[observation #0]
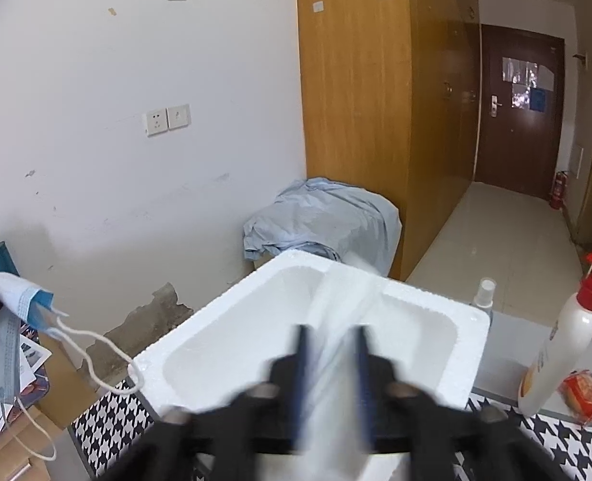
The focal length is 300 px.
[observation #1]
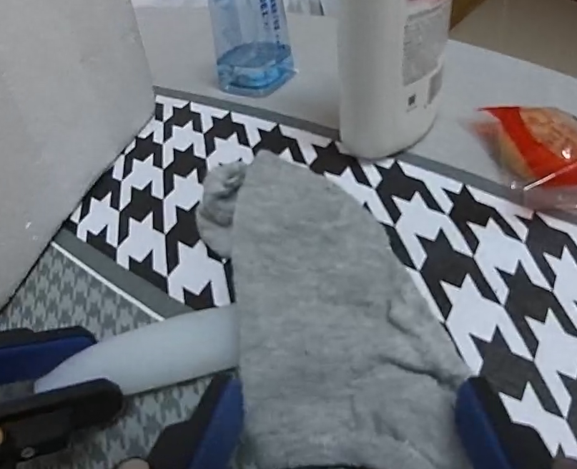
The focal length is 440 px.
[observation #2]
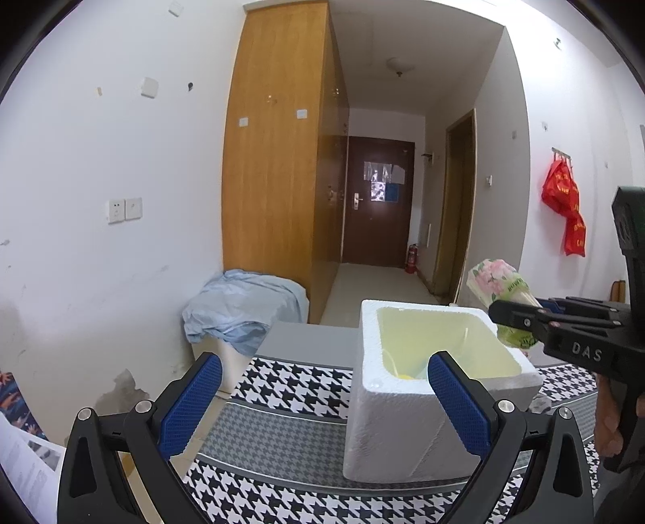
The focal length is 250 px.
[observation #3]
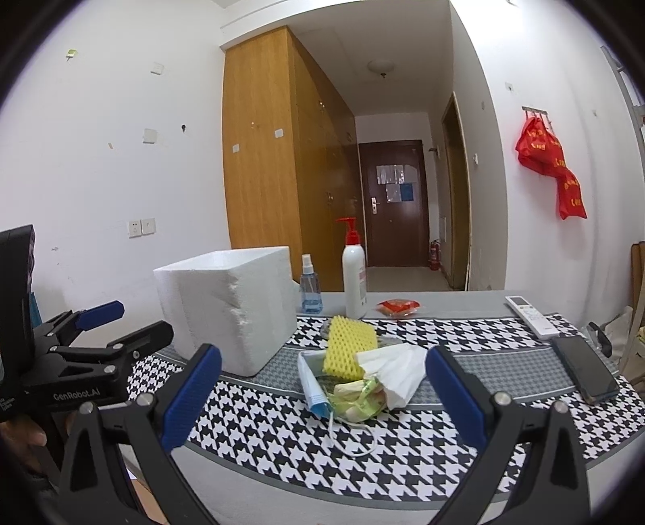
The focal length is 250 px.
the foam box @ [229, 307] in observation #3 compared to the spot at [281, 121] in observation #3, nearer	The foam box @ [229, 307] in observation #3.
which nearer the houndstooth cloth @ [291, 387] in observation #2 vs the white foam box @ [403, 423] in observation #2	The white foam box.
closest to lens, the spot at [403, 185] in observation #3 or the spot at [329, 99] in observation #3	The spot at [329, 99] in observation #3.
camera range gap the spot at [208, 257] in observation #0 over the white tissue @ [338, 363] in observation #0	44in.
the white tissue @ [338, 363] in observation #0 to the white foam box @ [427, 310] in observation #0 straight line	4in.
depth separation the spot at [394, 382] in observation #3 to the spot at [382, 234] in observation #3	144in.
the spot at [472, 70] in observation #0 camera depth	83in.
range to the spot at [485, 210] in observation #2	63in.
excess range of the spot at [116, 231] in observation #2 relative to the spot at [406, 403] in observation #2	20in.
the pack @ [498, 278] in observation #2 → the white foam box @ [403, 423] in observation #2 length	5in.
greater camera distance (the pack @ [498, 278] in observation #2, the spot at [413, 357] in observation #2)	The spot at [413, 357] in observation #2.
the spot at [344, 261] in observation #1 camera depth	6in.
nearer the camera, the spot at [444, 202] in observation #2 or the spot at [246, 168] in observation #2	The spot at [246, 168] in observation #2.
